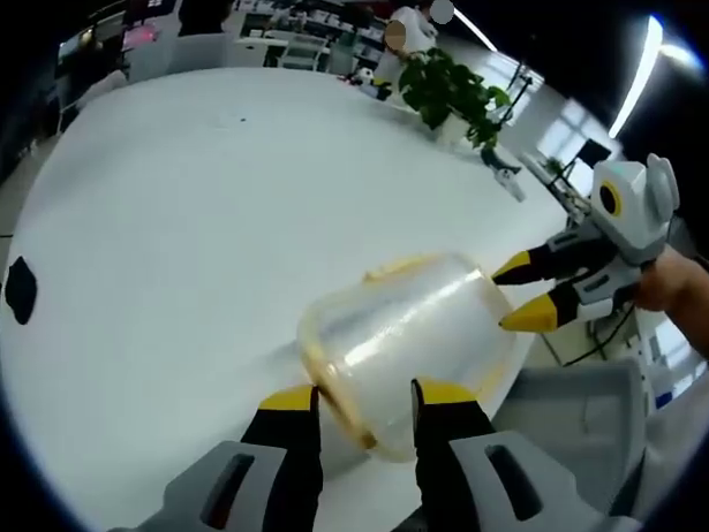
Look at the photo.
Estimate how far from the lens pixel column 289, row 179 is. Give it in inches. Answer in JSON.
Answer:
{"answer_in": 11.9}
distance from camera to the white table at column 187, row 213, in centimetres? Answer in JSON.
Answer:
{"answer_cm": 21.5}
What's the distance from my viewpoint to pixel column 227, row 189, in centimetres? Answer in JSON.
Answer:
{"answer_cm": 25.4}
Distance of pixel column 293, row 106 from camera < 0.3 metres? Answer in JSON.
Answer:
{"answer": false}
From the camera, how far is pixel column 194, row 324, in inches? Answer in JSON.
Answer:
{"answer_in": 6.4}
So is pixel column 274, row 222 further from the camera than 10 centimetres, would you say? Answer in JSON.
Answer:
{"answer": true}
